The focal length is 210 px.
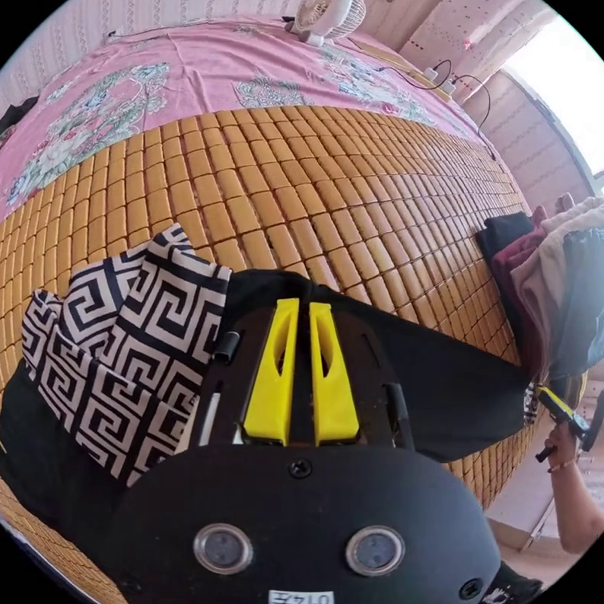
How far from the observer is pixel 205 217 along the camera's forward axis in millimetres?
179

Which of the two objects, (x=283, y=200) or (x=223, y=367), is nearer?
(x=223, y=367)

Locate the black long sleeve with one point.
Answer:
[443, 376]

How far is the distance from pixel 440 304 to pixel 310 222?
0.19 meters

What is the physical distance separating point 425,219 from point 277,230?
0.695 ft

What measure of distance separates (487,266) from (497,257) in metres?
0.04

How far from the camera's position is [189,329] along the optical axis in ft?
0.48

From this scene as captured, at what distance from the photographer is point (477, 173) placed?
0.36 metres

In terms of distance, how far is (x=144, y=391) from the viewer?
130mm

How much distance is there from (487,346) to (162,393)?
0.41 metres

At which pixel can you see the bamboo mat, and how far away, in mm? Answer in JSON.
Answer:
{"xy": [306, 179], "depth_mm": 216}

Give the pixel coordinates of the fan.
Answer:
(329,0)

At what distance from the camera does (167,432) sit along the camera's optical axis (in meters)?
0.13

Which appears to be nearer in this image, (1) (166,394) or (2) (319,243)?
(1) (166,394)

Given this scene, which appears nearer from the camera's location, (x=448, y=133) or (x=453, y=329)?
(x=453, y=329)

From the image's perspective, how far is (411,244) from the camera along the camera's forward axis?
238mm

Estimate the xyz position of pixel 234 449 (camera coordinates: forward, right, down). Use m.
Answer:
(0.050, -0.019, 0.041)

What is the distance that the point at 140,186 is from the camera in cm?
16.6

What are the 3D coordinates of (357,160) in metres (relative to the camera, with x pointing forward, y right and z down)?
(0.244, 0.073, -0.189)

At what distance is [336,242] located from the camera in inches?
8.24
